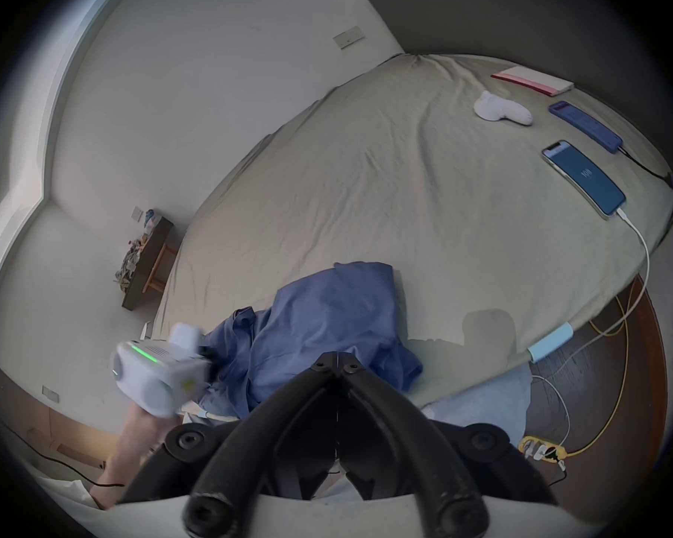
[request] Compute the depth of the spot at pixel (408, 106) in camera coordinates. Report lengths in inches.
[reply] about 17.3 inches
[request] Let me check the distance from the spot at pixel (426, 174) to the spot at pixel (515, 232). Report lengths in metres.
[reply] about 0.172 metres
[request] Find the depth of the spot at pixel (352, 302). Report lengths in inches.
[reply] about 8.4 inches
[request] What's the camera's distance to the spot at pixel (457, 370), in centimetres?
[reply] about 16.8 centimetres
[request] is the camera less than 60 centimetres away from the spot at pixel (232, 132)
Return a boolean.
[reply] false
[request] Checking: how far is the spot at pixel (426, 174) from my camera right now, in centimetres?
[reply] about 30.3 centimetres
